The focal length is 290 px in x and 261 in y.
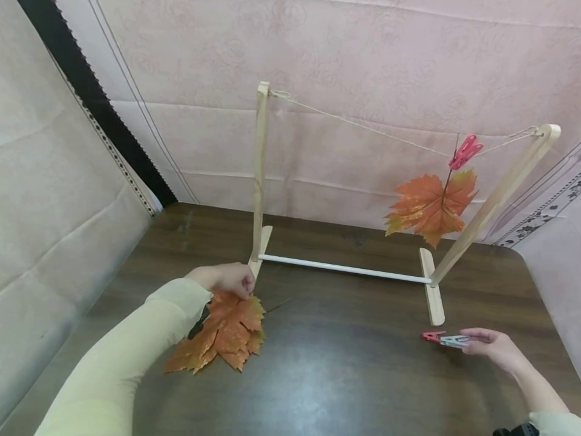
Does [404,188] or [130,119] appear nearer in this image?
[404,188]

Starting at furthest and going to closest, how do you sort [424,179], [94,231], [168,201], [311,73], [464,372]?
1. [168,201]
2. [94,231]
3. [464,372]
4. [311,73]
5. [424,179]

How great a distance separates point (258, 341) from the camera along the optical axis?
574 millimetres

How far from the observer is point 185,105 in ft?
1.801

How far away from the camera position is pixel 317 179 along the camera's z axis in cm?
66.8

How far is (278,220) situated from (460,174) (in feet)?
1.583

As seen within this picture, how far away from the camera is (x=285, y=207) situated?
789 mm

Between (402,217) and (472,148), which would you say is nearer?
(472,148)

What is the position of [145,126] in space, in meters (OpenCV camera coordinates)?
(-0.280, -0.199, 0.598)

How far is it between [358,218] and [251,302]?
366mm

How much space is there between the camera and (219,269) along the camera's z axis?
1.646ft

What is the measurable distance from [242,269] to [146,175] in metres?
0.368

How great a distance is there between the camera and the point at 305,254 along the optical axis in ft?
2.373

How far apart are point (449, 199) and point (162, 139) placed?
0.566 m

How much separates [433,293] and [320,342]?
0.295m

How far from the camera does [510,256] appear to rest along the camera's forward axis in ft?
2.403

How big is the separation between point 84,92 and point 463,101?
64.6 centimetres

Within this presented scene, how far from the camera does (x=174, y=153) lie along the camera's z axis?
25.81 inches

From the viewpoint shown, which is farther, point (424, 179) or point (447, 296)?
point (447, 296)

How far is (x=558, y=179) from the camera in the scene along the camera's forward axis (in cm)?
52.2

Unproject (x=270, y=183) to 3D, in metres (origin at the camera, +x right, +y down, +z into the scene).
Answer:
(-0.046, -0.093, 0.717)

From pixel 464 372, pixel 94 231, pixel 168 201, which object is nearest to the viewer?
pixel 464 372

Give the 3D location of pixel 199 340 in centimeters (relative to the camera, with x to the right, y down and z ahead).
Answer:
(-16.4, 25.0, 55.2)
